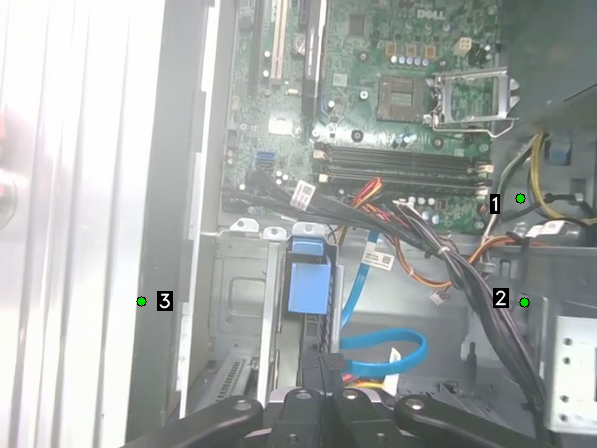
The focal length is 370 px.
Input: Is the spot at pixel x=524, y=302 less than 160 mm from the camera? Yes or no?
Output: no
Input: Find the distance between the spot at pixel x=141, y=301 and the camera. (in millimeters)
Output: 181 mm
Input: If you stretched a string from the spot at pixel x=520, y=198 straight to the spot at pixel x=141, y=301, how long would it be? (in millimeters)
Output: 343 mm
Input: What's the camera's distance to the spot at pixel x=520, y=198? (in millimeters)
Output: 352 mm
